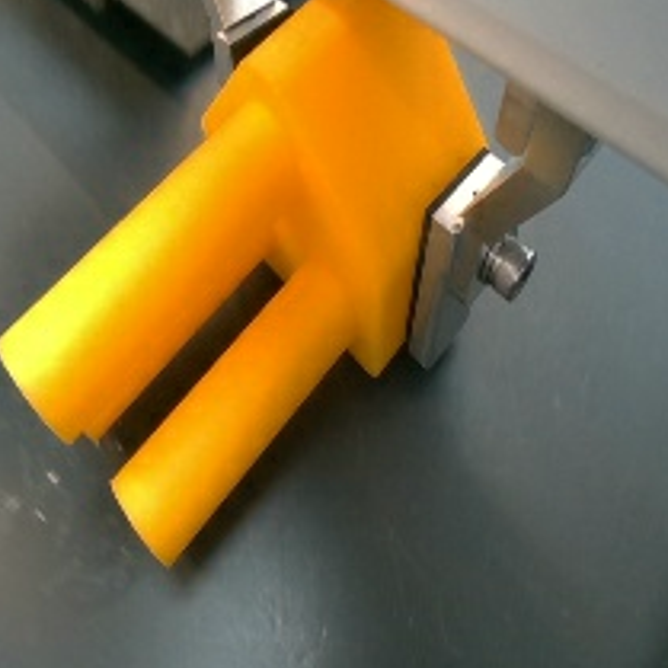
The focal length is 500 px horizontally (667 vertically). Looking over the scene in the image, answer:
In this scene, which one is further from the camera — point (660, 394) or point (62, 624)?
point (660, 394)

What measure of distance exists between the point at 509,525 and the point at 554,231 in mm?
78

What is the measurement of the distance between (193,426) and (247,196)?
39 millimetres

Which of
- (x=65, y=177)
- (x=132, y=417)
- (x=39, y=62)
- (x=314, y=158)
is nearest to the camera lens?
(x=314, y=158)

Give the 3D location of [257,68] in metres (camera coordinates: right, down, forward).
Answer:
(-0.015, -0.040, 0.099)

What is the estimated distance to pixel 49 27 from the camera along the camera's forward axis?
211 mm

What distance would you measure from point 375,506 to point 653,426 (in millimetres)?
77

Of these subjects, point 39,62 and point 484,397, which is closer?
point 484,397

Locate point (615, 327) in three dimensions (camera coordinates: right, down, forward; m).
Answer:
(0.082, -0.001, 0.147)

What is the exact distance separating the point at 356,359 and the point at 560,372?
58mm

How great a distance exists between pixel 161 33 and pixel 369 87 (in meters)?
0.126

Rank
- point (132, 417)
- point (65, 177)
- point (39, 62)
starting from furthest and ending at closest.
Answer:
point (39, 62) > point (65, 177) > point (132, 417)

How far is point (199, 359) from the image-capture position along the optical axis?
14.2 centimetres

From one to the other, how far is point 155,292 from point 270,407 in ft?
0.102

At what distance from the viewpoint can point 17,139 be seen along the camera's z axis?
18.1 cm

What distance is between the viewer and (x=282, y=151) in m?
0.103

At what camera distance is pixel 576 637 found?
0.112 m

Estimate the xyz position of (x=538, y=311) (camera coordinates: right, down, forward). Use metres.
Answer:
(0.061, -0.005, 0.150)

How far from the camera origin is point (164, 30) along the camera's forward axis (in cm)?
19.4

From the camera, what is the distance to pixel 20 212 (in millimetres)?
166

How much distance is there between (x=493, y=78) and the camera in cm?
19.7

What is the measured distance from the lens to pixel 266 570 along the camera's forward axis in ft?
0.386

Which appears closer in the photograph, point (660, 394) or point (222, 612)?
point (222, 612)
